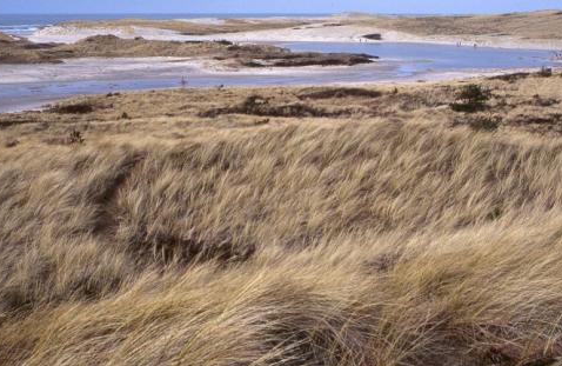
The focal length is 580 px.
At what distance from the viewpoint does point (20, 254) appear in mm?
6218

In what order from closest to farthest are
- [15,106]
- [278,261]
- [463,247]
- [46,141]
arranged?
[463,247], [278,261], [46,141], [15,106]

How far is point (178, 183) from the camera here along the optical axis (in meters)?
8.42

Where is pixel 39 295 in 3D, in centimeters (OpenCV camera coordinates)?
(-218, 102, 536)

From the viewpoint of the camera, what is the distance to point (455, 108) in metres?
18.8

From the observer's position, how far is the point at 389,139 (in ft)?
32.1

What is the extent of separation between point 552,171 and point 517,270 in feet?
19.2

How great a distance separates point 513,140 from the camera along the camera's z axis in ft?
32.2

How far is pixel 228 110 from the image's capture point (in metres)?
20.1

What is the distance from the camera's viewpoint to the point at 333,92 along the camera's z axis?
25.4 meters

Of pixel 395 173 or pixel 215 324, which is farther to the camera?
pixel 395 173

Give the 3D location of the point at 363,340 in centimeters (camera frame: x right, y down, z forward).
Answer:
(42, 79, 292)

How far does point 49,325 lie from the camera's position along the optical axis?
116 inches

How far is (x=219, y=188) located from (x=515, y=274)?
540 cm

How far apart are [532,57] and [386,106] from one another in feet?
133

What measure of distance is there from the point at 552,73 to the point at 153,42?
119 feet

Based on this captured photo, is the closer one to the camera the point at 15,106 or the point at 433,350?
the point at 433,350

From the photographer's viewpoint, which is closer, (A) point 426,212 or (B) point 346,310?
(B) point 346,310

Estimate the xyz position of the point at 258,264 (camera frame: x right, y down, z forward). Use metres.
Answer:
(-0.20, 0.72, 5.21)

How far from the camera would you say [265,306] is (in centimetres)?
300

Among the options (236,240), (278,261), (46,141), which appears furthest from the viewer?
(46,141)

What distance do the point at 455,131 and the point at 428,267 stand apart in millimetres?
6895

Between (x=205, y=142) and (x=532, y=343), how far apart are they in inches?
284
